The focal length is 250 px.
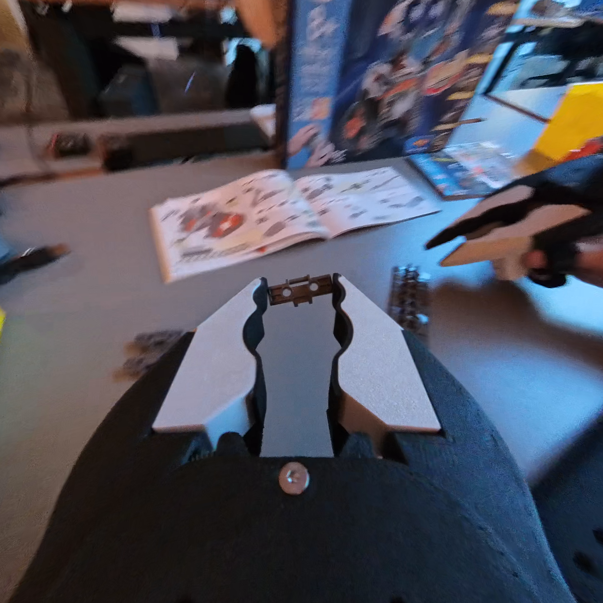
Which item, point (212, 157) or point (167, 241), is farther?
point (212, 157)

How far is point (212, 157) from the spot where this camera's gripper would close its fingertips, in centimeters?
36.1

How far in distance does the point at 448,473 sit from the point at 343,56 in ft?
1.354

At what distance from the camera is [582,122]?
0.445 m

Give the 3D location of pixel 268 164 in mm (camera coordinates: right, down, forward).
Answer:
(-51, -215, 397)

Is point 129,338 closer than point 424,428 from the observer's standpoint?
No

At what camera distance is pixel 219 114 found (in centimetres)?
48.9

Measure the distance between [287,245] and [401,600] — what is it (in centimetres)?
27.0

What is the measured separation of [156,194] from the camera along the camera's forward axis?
32.8 cm

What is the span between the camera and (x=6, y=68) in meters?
2.345

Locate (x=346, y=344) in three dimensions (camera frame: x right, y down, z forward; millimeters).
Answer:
(17, 16, 97)

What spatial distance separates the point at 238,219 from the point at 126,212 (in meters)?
0.135

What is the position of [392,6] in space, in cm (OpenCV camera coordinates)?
(10.2, -32.9, 28.2)

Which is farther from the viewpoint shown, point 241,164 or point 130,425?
point 241,164

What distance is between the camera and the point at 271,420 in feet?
0.607

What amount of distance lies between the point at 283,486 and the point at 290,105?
39.6 cm

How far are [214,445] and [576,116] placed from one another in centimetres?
73.4

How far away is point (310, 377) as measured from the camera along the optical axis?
0.676 feet

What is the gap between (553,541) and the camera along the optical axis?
14.2 centimetres

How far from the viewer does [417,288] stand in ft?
0.885

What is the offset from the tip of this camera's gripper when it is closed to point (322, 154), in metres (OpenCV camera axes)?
(0.033, -0.213, 0.239)

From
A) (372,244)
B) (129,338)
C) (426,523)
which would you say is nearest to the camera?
(426,523)

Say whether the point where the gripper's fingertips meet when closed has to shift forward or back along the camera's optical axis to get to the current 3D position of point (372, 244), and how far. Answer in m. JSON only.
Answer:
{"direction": "forward", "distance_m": 0.156}

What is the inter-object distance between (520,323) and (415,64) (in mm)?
355

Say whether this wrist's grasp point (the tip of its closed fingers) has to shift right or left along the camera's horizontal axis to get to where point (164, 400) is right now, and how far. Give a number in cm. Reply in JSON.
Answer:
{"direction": "left", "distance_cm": 3.7}

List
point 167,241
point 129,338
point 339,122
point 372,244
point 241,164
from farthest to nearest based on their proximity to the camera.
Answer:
1. point 241,164
2. point 339,122
3. point 372,244
4. point 167,241
5. point 129,338

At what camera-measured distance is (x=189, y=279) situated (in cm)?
25.3
